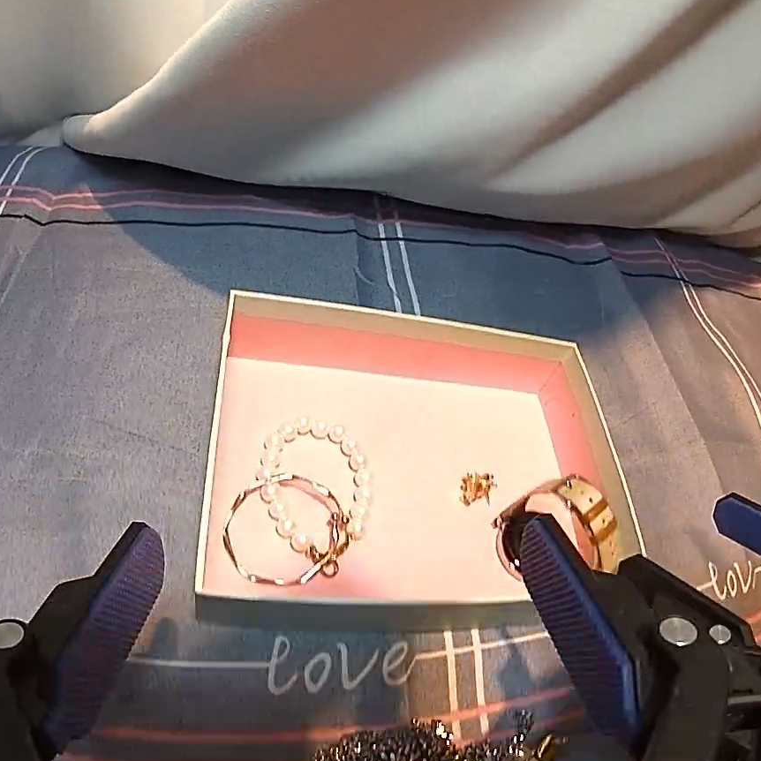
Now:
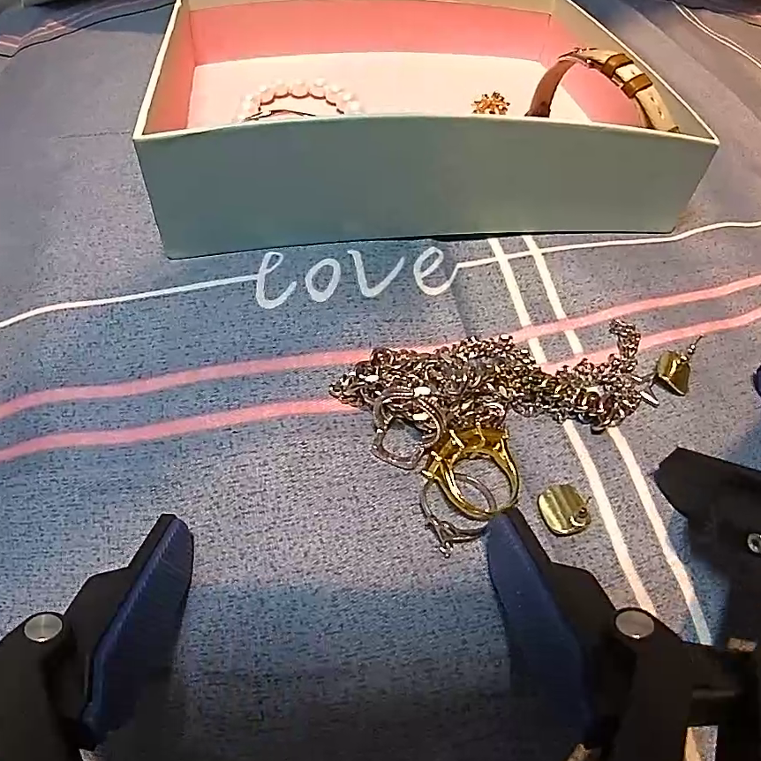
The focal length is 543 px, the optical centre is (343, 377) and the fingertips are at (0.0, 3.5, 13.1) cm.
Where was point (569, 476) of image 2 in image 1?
out of view
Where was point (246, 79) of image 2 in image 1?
[273, 395]
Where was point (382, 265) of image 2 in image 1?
[361, 660]
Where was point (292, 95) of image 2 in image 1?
[313, 434]
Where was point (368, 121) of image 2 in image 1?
[367, 607]
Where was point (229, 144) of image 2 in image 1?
[269, 603]
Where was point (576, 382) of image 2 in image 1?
[477, 757]
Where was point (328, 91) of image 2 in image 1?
[345, 442]
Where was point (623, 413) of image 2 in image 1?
out of view
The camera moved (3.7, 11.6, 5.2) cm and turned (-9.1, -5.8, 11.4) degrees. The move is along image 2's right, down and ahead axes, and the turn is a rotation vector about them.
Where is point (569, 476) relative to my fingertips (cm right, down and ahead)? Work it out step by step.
Match in image 1: out of view, so can't triangulate
Estimated depth ≈ 13.5 cm
Right of the camera ≈ 6.1 cm
Down from the camera ≈ 2.6 cm
Offset = (right, down, depth) − fingertips = (6.1, 2.6, 13.5) − (0.0, 3.5, 13.1) = (6.1, -0.9, 0.4) cm
Would closing now pinch that exact spot? no
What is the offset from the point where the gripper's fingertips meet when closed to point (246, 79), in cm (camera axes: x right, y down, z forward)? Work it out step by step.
Match in image 1: (273, 395)
Lens distortion: too large to triangulate
Estimated depth ≈ 23.6 cm
Right of the camera ≈ -4.8 cm
Down from the camera ≈ -14.7 cm
Offset = (right, down, depth) − fingertips = (-4.8, -14.7, 23.6) − (0.0, 3.5, 13.1) = (-4.8, -18.2, 10.5) cm
Would closing now pinch that exact spot? no
